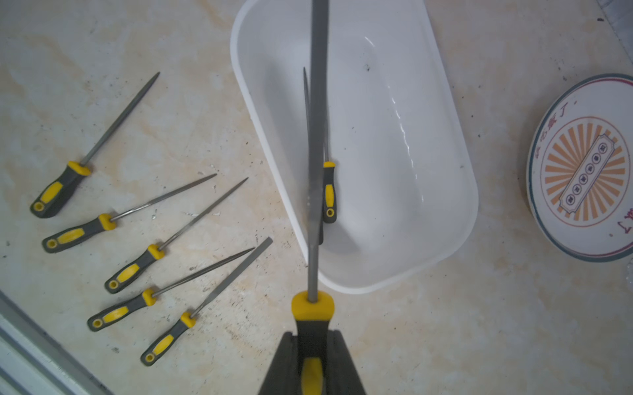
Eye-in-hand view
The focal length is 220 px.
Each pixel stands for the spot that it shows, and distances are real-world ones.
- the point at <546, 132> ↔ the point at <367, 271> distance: 251 mm
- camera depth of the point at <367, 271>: 210 mm
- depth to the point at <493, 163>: 264 mm
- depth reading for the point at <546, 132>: 246 mm
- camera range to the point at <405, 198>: 249 mm
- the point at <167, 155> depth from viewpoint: 231 mm
